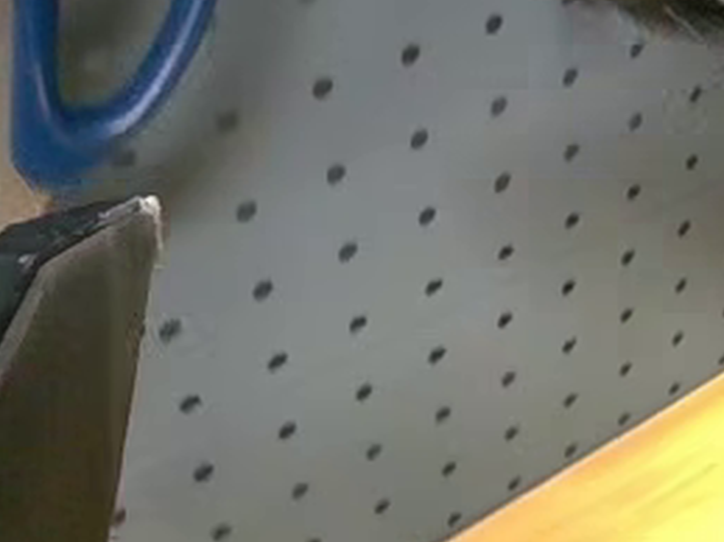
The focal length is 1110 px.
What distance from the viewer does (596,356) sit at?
1.197 ft

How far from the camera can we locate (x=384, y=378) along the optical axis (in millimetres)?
317

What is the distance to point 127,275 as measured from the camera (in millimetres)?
101

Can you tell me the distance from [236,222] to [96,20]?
63 mm

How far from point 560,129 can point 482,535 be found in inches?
5.73

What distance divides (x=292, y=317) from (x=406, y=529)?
107mm

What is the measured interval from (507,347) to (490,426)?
3.1 cm

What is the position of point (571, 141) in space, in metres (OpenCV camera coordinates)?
(0.058, -0.036, 0.304)

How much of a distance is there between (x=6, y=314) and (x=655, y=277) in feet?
1.004

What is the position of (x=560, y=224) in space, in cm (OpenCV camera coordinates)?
(5.8, -1.4, 32.0)

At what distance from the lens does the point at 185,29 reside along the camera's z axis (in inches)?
7.21

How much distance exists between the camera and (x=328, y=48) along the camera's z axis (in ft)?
0.808

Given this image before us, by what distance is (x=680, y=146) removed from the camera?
0.331 m

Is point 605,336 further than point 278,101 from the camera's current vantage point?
Yes

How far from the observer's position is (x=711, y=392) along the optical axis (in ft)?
1.329

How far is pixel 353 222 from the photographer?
279 mm

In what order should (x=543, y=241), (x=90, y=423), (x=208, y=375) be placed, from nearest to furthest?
(x=90, y=423) → (x=208, y=375) → (x=543, y=241)

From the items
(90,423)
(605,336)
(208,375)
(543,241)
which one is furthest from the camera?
(605,336)

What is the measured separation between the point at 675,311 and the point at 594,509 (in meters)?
0.071

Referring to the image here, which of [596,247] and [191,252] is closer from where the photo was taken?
[191,252]

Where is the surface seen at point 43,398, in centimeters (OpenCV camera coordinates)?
(-2.2, 0.9, 8.0)

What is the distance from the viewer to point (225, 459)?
302 mm

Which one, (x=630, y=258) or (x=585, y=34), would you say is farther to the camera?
(x=630, y=258)
